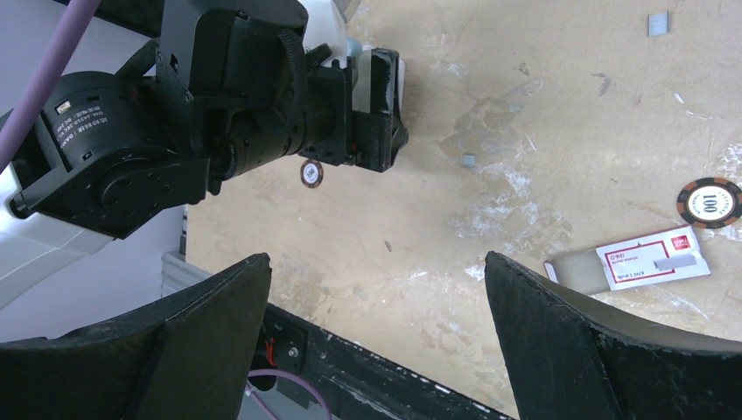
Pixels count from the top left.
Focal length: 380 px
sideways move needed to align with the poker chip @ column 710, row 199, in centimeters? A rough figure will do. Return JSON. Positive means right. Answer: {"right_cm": 26}
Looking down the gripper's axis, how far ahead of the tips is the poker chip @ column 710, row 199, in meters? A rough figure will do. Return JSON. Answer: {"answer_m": 0.12}
